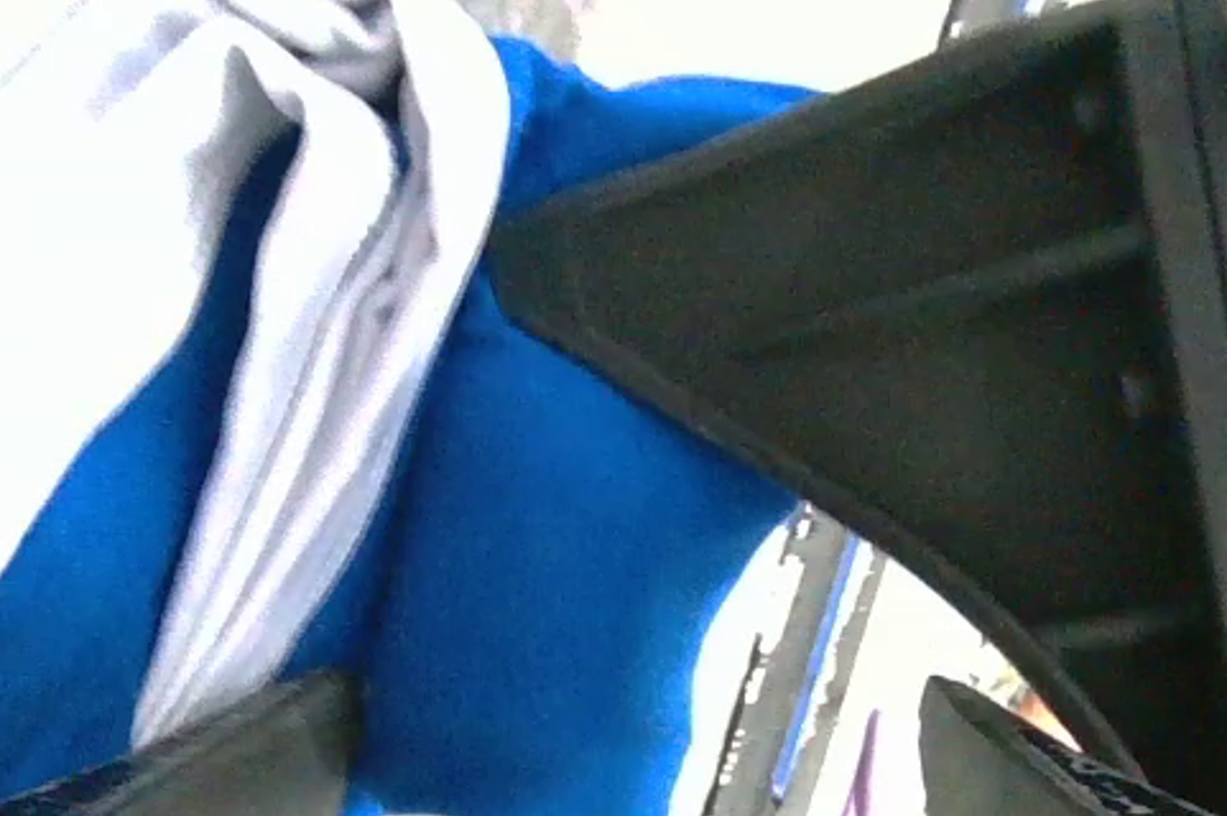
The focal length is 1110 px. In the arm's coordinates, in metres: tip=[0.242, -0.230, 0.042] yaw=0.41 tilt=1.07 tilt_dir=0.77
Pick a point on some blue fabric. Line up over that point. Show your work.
Blue fabric: pixel (570, 529)
Spot straight below the gripper: (615, 697)
Gap right in the picture ≈ -0.004 m
Gap up in the picture ≈ 0.027 m
Picture right, in the arm's axes = (cos(yaw), sin(yaw)) = (cos(0.41), sin(0.41)) = (0.917, 0.399)
Picture up, in the arm's axes = (-sin(yaw), cos(yaw)) = (-0.399, 0.917)
Move = gap right × picture right + gap up × picture up = -0.004 × (0.917, 0.399) + 0.027 × (-0.399, 0.917) = (-0.014, 0.023) m
New position = tip + move = (0.242, -0.230) + (-0.014, 0.023) = (0.228, -0.207) m
Length of the move = √((-0.014)² + 0.023²) = 0.027 m
Lined up before the move (within 0.02 m)? 0.027 ≥ 0.02, so no
